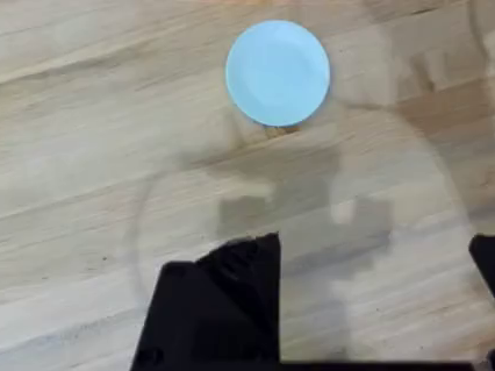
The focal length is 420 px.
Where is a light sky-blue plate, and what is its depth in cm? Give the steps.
Location: (277, 58)
Edge pixels: (226, 73), (329, 73)
Apparent size = 329 - 226 = 103 px
True size: about 11.4 cm
Distance from the camera = focal length * true size / apparent size = 420 * 11.4 / 103 = 46.5 cm
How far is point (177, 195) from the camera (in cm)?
47.3
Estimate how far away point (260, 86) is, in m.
0.468
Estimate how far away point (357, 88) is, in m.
0.481
